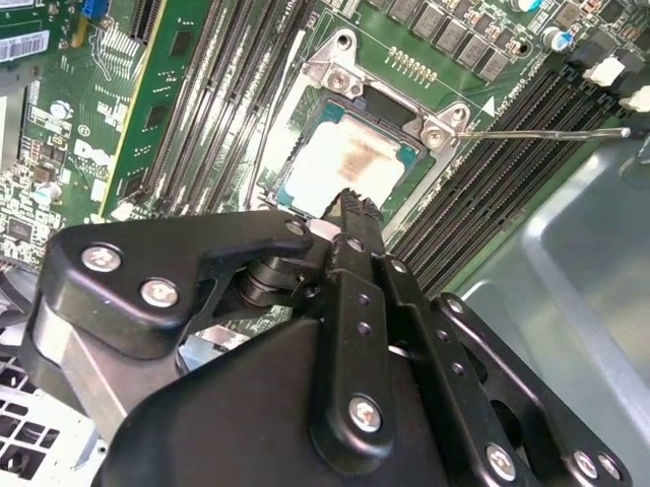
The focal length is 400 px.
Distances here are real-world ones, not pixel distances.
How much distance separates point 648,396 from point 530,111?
0.11 meters

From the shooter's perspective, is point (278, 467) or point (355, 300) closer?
point (278, 467)

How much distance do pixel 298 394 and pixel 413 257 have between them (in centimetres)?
15.0

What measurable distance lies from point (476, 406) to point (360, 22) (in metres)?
0.14

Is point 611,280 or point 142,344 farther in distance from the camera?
point 611,280

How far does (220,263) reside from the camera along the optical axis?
0.296 feet

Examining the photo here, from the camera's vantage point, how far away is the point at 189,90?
163mm

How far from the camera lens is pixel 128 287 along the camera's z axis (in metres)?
0.07

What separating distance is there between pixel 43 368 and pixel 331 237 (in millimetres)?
84

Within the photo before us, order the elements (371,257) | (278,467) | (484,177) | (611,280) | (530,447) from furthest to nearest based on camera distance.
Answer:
(484,177), (611,280), (371,257), (530,447), (278,467)

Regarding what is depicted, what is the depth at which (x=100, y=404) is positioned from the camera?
6.2 centimetres

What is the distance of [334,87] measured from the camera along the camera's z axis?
0.16 m

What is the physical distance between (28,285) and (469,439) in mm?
268

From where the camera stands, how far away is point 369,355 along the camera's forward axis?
76mm

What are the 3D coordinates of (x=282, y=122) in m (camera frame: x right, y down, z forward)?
(-0.017, -0.051, 0.172)

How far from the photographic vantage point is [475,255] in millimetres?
207

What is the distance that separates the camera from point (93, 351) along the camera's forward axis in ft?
0.21

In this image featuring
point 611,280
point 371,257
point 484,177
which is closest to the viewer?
point 371,257

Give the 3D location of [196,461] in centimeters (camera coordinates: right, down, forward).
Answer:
(-1.6, 2.8, 5.1)

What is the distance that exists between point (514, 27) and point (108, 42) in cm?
15.6

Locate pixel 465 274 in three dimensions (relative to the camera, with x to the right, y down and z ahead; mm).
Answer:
(76, 17, 215)

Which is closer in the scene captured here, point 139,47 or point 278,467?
point 278,467

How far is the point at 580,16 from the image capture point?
0.481ft
